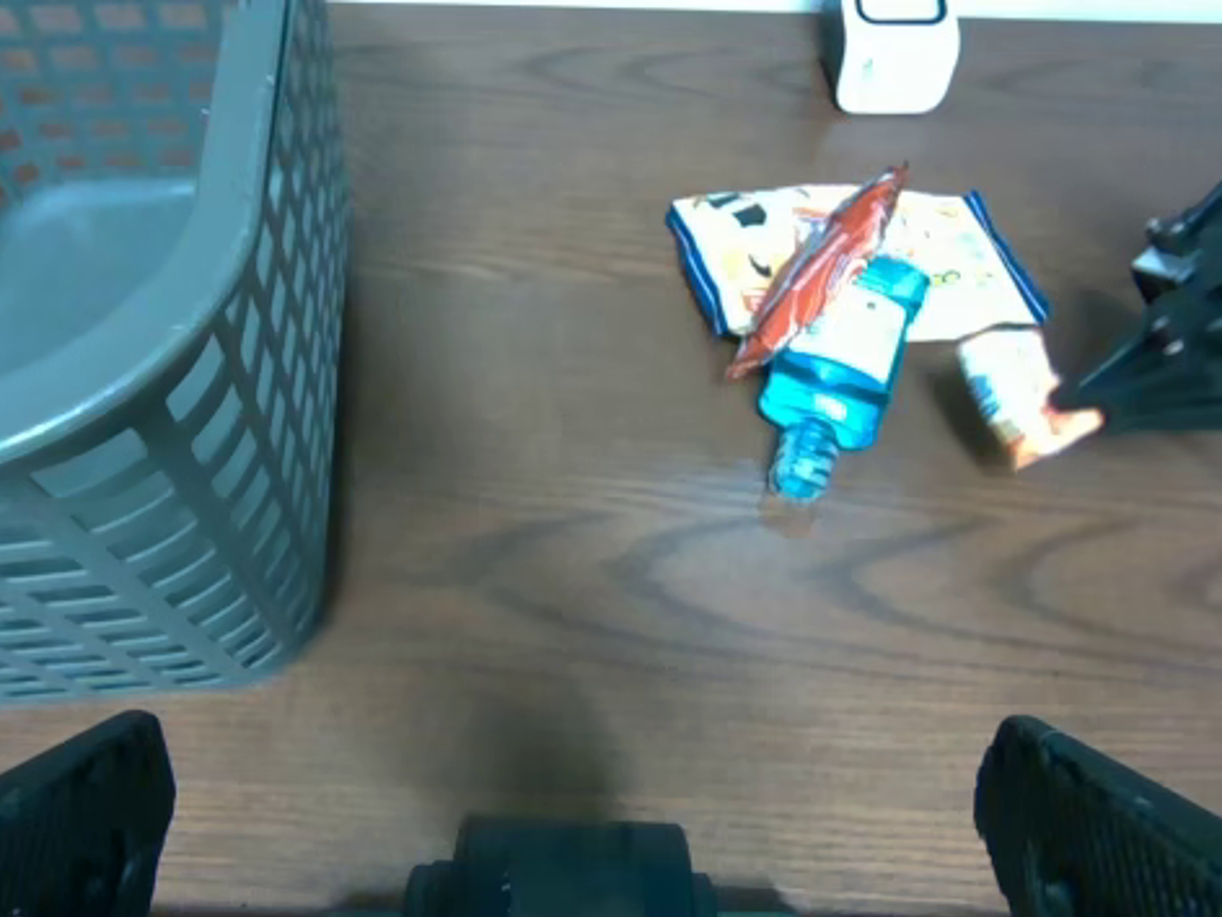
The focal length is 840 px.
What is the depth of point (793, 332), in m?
0.481
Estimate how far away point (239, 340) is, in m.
0.239
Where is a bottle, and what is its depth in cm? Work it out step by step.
Pixel: (829, 387)
Edge pixels: (778, 357), (888, 395)
Apparent size = sqrt((888 - 778)**2 + (395 - 357)**2) = 116 px
Physical size ~ 6.5 cm
Depth = focal length * physical size / apparent size = 840 * 6.5 / 116 = 47.1 cm
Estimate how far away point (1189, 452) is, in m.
0.502
